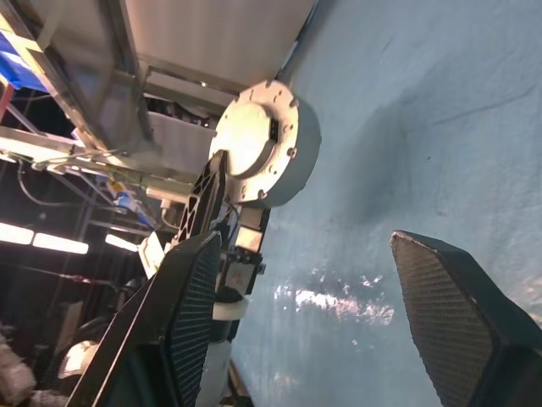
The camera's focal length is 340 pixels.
Q1. Q: distance between point (273, 176) and point (441, 196), in meters? No need to be exact. Answer in JSON.
A1. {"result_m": 0.10}

Q2. What distance separates point (303, 349) from point (368, 97), in meters? No need to be exact. Answer in JSON.
A2. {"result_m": 0.25}

Q3. What's the depth of point (117, 13) in this frame, in meters? No need to be exact. Answer in JSON.
A3. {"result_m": 0.59}

Q4. What depth does the camera see point (441, 196) at, in meters? No need to be exact. Answer in JSON.
A4. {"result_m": 0.19}

